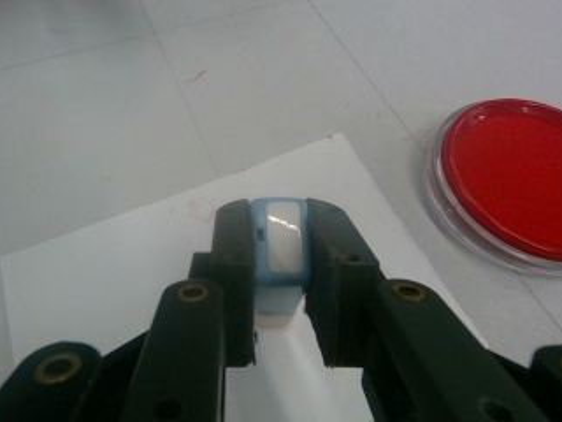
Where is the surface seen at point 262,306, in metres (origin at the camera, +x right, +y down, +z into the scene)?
(-0.005, 0.025, 0.100)

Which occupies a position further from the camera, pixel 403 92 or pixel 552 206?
pixel 403 92

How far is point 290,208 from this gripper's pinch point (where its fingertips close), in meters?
0.020

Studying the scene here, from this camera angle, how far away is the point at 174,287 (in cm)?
7.0

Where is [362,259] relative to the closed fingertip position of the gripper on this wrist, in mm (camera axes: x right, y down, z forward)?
(18, 3, -36)

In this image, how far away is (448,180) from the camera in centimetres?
16.0

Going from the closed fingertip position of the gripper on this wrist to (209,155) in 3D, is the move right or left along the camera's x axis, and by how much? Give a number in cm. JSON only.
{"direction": "left", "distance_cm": 2.9}

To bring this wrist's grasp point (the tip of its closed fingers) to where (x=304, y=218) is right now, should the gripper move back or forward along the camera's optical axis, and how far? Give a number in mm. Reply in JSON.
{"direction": "back", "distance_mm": 18}

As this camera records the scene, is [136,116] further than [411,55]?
No

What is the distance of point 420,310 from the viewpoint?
0.222ft

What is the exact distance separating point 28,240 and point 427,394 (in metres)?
0.147

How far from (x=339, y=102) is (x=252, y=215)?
115 mm

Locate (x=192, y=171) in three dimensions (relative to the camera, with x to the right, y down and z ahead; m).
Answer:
(-0.039, -0.017, 0.162)

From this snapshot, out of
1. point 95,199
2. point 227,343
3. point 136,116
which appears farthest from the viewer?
point 136,116

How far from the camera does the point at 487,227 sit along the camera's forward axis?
0.495 ft

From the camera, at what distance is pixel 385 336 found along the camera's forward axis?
0.220 feet

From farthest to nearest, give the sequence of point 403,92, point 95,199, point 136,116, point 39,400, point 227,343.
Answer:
point 403,92 > point 136,116 > point 95,199 > point 227,343 > point 39,400

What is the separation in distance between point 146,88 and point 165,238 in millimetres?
81

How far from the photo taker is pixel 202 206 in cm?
15.5

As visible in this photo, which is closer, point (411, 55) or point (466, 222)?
point (466, 222)

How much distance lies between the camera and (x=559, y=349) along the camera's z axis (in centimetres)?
6.3

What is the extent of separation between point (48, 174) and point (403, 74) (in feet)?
0.584

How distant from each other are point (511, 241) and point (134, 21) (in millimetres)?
209

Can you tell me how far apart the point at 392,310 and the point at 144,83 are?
0.165 meters

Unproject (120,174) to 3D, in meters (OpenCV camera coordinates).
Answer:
(-0.069, -0.015, 0.157)

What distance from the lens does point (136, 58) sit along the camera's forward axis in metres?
0.190

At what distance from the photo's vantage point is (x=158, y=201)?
0.504 feet
